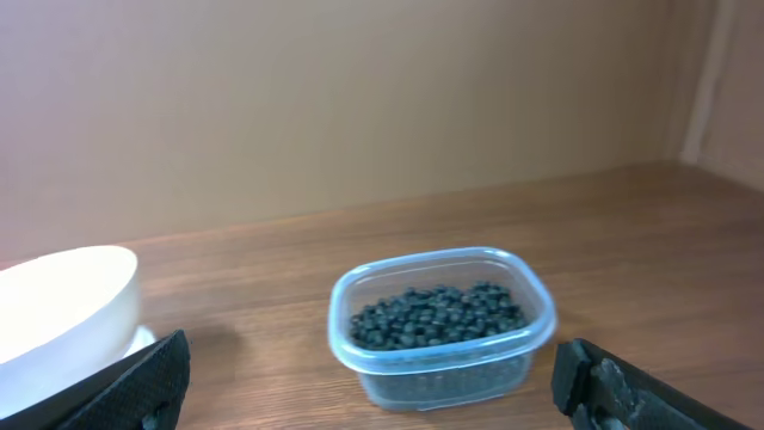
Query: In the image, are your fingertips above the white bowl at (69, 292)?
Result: No.
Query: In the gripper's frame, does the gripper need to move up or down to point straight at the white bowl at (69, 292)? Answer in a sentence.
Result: Move down.
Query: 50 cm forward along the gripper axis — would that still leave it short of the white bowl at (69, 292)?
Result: no
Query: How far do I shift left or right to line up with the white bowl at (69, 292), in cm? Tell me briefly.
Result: 30 cm left or so.
